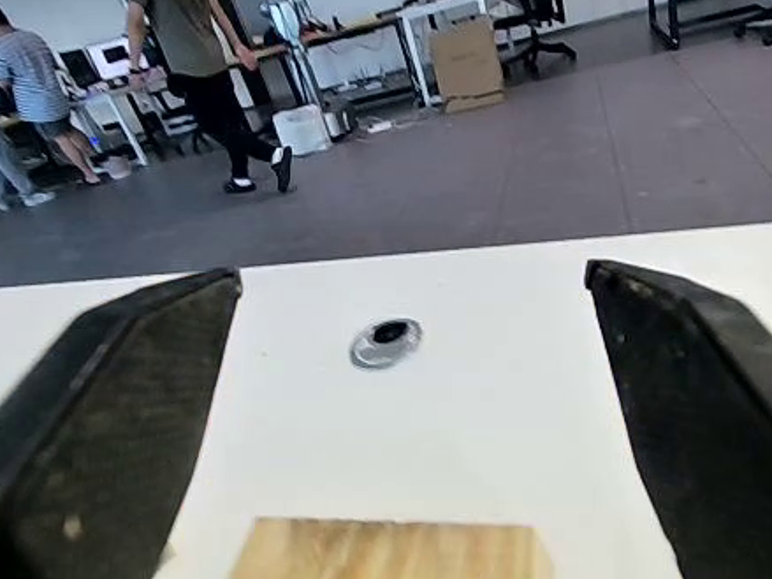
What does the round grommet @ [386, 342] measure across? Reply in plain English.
Something like 2.0 inches.

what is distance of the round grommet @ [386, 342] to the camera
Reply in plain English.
The depth is 14.5 inches.

